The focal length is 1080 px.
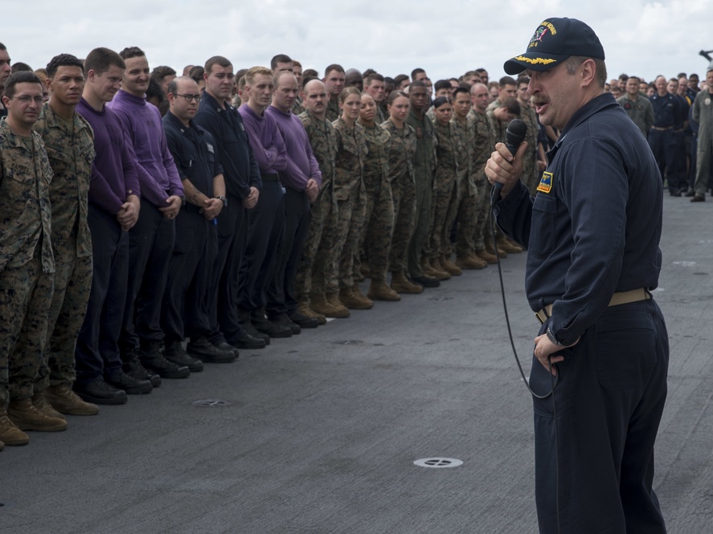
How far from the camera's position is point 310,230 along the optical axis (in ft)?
27.1

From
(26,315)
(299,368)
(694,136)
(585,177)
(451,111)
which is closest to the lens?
(585,177)

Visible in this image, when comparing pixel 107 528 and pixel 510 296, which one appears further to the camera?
pixel 510 296

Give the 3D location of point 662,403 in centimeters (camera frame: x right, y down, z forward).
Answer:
(83, 37, 294)

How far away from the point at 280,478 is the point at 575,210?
2.28 metres

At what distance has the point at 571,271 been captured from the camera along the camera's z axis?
2.65m

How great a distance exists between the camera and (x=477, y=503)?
13.8 feet

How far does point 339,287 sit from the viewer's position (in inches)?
347

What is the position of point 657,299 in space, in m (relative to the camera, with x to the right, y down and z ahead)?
(2.50, 0.27, 8.93)

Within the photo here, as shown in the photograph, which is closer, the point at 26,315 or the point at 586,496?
the point at 586,496

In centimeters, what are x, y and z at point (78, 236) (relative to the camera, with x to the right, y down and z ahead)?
(-141, -16, 547)

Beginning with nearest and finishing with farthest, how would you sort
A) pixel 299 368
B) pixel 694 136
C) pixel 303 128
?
1. pixel 299 368
2. pixel 303 128
3. pixel 694 136

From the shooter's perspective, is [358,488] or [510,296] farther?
[510,296]

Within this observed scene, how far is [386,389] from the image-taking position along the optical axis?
20.1ft

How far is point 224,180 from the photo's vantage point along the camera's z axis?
23.0 feet

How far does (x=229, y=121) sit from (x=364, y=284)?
3.30 m

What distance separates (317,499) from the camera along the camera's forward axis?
4253 millimetres

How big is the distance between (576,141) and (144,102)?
396cm

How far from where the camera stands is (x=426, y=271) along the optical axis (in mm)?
10175

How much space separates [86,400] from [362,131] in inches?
148

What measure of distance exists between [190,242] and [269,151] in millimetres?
1146

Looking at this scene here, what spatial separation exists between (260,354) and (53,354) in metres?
1.76

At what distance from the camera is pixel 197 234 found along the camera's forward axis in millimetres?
6718
